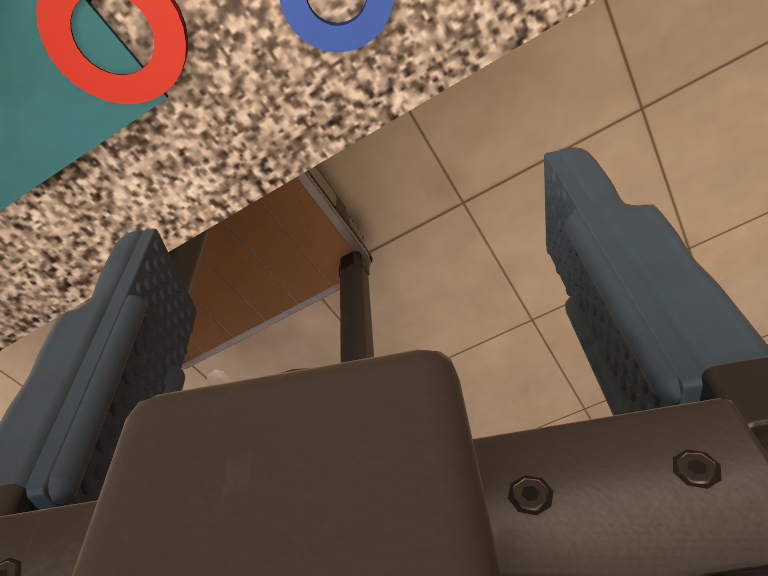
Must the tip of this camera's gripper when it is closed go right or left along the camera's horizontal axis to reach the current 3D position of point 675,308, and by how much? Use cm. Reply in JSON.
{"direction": "right", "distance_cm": 5.3}

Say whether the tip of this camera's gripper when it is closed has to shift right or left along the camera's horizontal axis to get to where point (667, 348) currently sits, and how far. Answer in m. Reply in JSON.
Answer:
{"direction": "right", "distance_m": 0.049}

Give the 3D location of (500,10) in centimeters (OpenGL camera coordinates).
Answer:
(7.8, 18.6, -41.5)

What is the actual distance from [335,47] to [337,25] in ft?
0.046

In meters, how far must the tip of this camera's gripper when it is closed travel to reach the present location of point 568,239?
0.052

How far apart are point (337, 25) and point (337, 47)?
0.014m

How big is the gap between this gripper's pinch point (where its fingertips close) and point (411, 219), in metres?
1.273

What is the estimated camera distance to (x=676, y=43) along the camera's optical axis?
121.2 cm

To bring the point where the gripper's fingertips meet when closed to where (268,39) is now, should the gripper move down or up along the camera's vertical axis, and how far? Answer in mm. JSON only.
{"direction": "up", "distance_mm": 155}

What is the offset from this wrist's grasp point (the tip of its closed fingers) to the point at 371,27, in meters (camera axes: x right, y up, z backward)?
(-0.002, 0.159, -0.251)

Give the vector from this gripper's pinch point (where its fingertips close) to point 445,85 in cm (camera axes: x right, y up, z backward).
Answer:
(5.1, 13.3, -28.6)

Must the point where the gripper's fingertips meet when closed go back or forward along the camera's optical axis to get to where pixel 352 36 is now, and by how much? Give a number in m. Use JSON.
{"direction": "forward", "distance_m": 0.254}

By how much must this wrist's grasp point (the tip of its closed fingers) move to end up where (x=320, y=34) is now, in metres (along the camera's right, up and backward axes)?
(-0.035, 0.155, -0.252)

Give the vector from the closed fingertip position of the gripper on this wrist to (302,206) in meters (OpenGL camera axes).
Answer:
(-0.155, 0.148, -1.065)

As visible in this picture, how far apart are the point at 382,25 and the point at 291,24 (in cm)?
6.0

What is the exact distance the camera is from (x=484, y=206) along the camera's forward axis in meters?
1.411

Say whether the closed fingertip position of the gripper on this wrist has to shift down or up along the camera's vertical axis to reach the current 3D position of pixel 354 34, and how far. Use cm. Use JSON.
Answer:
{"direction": "up", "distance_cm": 15.6}

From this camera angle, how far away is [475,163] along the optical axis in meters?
1.344

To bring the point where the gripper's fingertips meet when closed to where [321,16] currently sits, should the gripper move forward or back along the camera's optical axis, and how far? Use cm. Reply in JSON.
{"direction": "forward", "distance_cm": 25.2}

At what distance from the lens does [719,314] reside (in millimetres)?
95
